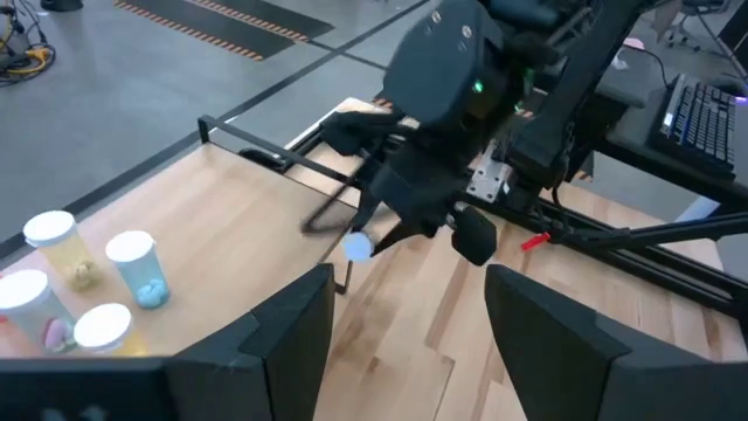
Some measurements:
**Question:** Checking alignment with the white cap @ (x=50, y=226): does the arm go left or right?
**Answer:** left

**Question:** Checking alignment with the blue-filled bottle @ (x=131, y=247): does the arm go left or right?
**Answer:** left

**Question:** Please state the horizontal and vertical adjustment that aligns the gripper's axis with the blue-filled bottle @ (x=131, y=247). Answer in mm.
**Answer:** 170 millimetres left, 48 millimetres down

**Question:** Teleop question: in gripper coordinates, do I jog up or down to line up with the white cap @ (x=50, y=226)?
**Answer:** down

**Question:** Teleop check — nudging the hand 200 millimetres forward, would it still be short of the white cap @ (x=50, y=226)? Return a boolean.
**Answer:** false

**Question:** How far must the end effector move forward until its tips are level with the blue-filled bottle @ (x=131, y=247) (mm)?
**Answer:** about 125 millimetres

